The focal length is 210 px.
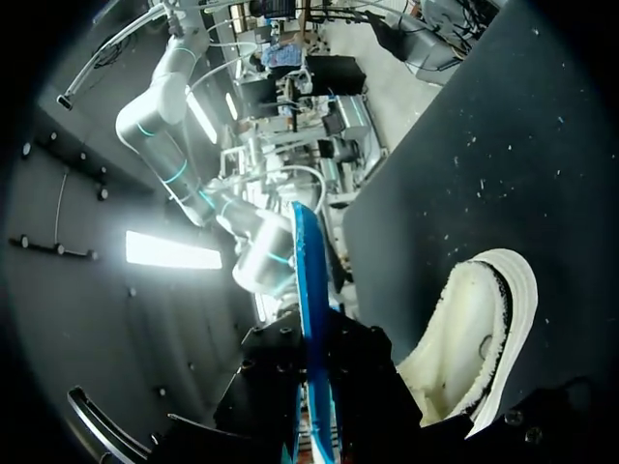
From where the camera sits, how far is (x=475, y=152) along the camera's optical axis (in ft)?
0.40

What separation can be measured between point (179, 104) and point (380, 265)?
1.893 feet

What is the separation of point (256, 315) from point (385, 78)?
16.600 ft

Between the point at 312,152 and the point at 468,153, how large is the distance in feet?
12.12

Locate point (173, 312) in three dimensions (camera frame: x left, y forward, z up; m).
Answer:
(2.178, 2.444, -1.165)

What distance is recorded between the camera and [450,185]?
167 mm

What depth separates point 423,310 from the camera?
0.25 m

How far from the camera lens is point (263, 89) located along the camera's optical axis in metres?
1.61

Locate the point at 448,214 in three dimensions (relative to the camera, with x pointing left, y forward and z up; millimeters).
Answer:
(-138, 179, 24)

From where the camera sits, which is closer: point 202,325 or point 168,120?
point 168,120

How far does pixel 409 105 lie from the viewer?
42.04 inches

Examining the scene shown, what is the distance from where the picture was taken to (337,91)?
1649mm

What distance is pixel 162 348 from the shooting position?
6.414ft

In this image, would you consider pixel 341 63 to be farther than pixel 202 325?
No

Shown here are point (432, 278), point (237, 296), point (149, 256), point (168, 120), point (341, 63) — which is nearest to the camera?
point (432, 278)

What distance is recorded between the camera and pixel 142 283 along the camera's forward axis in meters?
1.94

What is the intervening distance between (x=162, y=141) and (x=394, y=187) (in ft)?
1.71

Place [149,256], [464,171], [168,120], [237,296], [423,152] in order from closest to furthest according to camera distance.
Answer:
[464,171], [423,152], [168,120], [149,256], [237,296]

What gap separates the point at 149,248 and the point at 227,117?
4.13m

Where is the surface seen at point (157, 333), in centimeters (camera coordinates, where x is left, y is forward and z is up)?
(218.7, 196.7, -132.9)

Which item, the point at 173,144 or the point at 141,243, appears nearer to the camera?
the point at 173,144

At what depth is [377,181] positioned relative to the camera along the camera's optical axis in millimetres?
343

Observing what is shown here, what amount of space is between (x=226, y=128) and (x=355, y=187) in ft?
12.20
